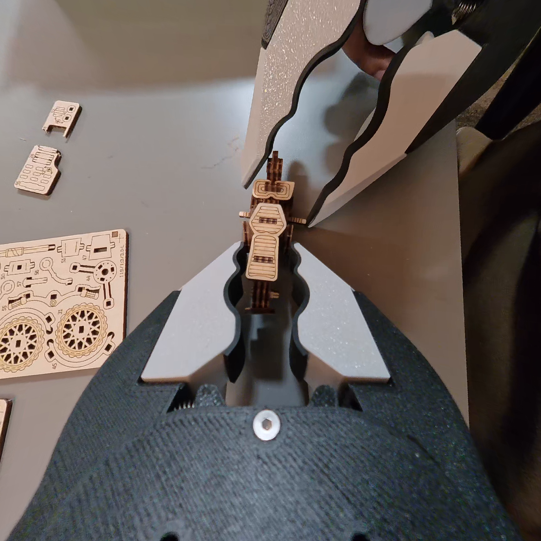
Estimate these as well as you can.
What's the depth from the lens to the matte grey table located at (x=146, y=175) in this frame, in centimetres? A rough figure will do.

17 centimetres

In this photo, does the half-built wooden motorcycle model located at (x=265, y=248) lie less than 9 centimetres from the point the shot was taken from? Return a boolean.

false

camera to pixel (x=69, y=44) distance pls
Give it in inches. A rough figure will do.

8 inches

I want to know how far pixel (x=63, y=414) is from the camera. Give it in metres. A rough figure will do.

0.14 metres

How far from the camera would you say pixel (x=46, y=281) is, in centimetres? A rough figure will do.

15 centimetres

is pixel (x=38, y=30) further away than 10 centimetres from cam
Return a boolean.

true

